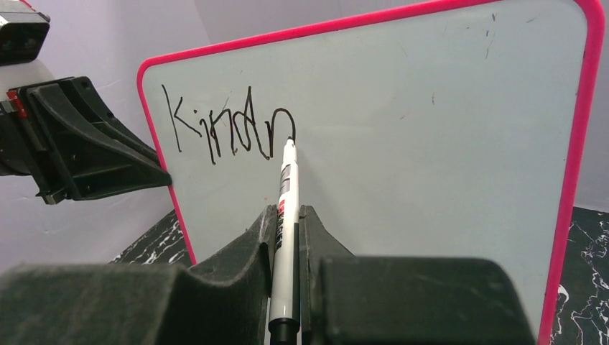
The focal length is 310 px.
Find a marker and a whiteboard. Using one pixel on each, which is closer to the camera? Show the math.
Marker: pixel (284, 315), depth ≈ 8.8 cm
Whiteboard: pixel (424, 93), depth ≈ 17.2 cm
Compare the depths: 8.8 < 17.2
Answer: marker
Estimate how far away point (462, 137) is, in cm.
17.2
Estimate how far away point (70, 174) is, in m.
0.260
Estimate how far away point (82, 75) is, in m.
0.629
